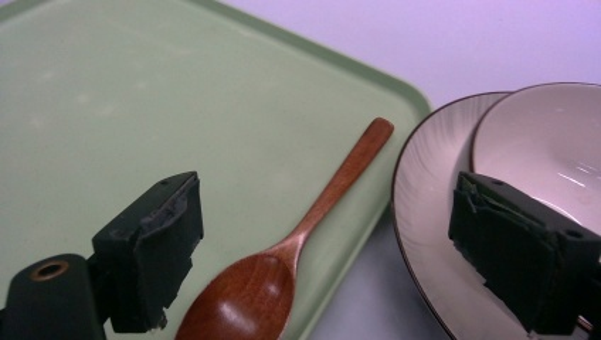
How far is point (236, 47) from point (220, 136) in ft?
0.319

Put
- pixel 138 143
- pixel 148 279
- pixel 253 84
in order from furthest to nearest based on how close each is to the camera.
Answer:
pixel 253 84, pixel 138 143, pixel 148 279

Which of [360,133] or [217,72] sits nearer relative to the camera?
[360,133]

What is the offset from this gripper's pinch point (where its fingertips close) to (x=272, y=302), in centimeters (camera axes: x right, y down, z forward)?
(-2.1, 5.4, 2.8)

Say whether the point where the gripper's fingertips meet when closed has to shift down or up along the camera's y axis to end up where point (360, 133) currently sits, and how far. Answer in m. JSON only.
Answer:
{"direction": "up", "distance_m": 0.031}

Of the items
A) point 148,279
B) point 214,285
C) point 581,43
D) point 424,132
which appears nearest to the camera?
point 148,279

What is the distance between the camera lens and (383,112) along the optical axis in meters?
0.223

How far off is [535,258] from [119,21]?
34.8 centimetres

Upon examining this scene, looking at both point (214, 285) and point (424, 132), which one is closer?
point (214, 285)

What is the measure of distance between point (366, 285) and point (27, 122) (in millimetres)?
256

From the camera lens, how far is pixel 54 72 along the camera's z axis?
24.8 centimetres

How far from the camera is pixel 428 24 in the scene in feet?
0.944

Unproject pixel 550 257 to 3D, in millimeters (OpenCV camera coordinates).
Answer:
(52, 18, 63)

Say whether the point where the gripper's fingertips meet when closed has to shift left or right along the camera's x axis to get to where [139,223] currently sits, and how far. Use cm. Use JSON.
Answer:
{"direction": "left", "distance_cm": 4.4}

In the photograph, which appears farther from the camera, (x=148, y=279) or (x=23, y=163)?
(x=23, y=163)

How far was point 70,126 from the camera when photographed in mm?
217

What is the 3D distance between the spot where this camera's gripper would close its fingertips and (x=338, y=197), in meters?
0.069

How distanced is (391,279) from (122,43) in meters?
0.286

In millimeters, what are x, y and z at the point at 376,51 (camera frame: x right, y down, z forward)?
(66, -102, 266)

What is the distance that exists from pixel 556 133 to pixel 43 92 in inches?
13.27

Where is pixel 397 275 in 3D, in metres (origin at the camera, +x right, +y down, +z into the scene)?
(0.052, 0.057, 0.164)

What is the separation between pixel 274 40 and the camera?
0.267 meters

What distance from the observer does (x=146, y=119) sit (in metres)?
0.220

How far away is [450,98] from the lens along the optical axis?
0.776ft

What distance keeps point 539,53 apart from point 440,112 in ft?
0.528

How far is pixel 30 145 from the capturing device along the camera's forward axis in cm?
20.8

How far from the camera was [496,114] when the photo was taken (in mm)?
134
